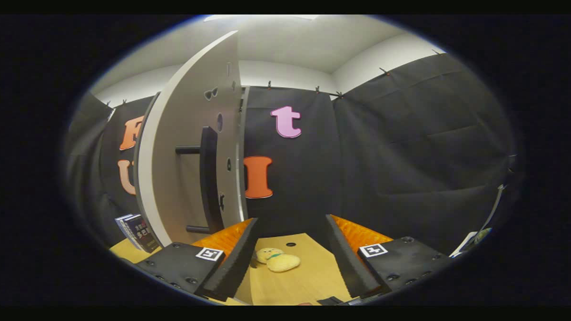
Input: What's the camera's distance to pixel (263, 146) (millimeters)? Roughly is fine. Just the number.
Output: 981
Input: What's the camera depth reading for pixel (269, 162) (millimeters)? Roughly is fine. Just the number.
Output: 964
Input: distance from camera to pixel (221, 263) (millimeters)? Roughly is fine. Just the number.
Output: 69
